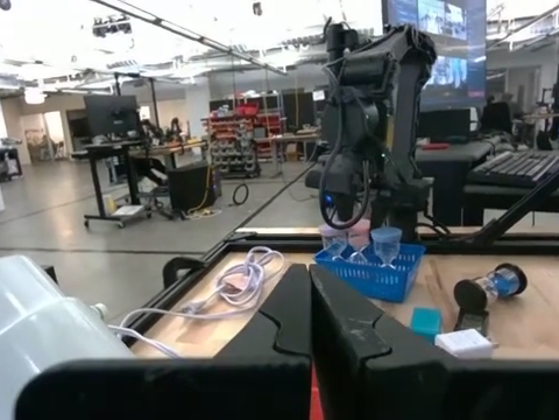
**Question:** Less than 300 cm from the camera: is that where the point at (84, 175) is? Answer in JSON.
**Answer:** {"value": false}

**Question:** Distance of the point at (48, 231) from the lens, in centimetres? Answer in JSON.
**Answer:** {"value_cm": 425.3}

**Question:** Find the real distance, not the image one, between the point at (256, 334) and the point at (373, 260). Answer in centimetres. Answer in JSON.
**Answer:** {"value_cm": 54.2}

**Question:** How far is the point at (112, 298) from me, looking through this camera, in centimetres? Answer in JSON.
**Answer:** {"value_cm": 255.7}

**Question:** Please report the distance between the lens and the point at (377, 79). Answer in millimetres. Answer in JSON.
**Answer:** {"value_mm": 524}

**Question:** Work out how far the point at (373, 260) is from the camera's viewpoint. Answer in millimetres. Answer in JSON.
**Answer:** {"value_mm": 584}

